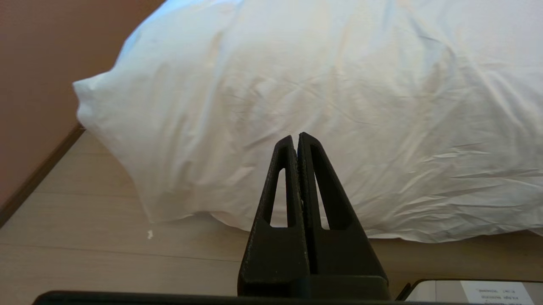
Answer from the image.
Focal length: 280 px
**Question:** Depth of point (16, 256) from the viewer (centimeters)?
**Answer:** 84.0

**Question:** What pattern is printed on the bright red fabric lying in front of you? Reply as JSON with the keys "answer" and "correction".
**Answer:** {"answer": null, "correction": "The fabric in front of me is white, not bright red, and it has no visible printed pattern."}

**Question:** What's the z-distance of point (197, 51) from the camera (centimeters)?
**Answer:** 45.3

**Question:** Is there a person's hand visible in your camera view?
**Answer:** No, there is no person's hand in view.

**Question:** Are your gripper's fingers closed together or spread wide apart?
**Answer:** My gripper's fingers are closed, with their tips together.

